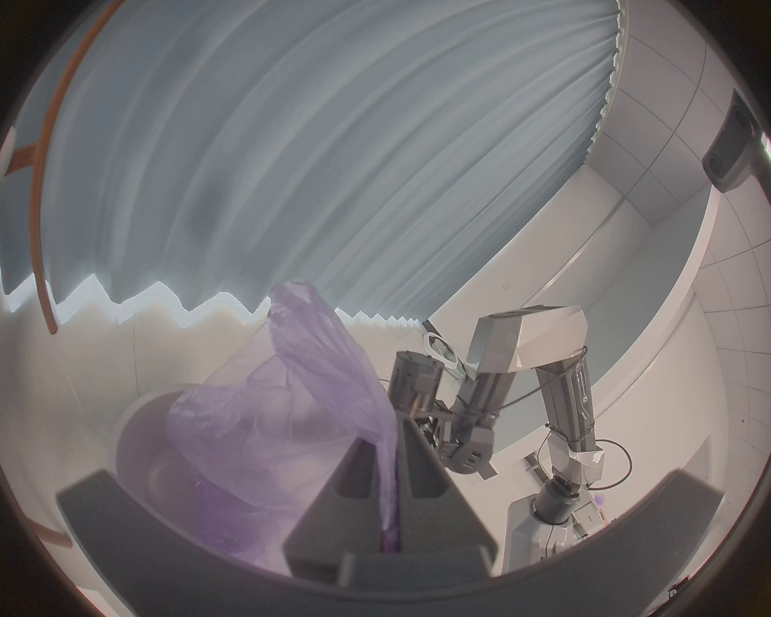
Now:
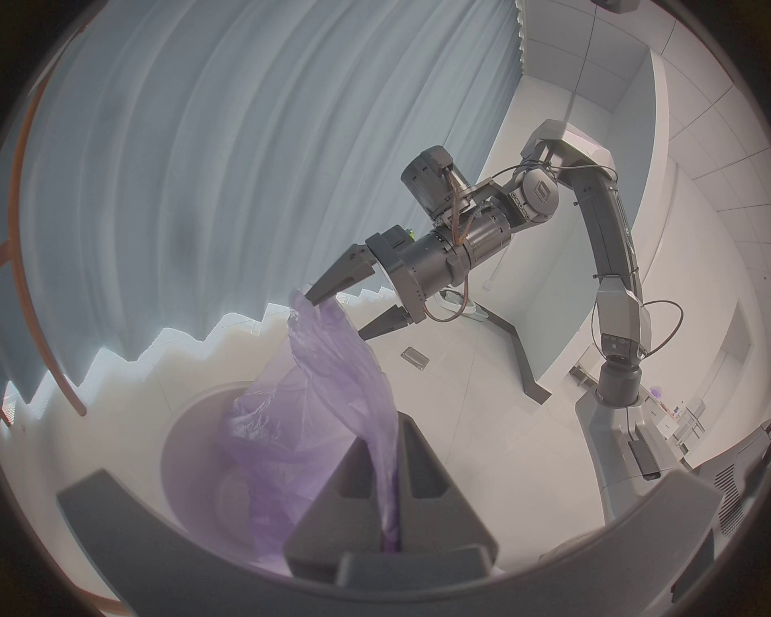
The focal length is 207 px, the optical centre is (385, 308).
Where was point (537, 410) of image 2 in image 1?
[479, 483]
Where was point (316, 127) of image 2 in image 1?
[377, 154]
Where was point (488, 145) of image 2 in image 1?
[527, 220]
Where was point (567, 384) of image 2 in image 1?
[517, 467]
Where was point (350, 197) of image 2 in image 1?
[382, 228]
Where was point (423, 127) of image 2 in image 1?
[475, 186]
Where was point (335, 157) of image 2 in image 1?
[384, 187]
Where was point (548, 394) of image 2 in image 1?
[494, 473]
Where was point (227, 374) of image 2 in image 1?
[200, 353]
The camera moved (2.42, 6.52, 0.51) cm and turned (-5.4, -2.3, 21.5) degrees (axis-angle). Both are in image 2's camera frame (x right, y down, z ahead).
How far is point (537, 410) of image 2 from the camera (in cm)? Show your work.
Same point in image 1: (479, 483)
Lens distortion: too large to triangulate
Depth ≈ 88.5 cm
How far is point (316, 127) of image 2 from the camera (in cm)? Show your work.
Same point in image 1: (377, 154)
Lens distortion: too large to triangulate
Depth ≈ 40.3 cm
